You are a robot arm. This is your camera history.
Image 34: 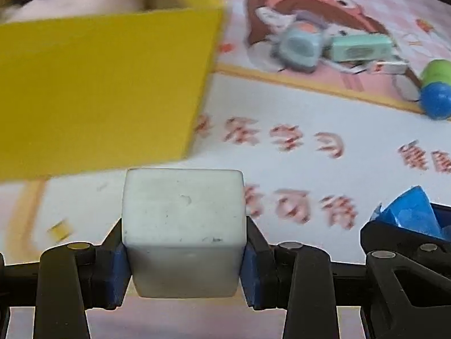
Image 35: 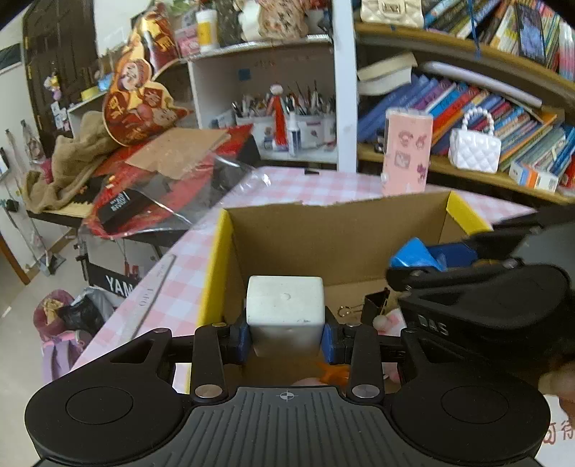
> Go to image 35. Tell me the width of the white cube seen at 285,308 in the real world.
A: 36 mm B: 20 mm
A
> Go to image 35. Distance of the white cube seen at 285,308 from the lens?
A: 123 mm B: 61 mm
A
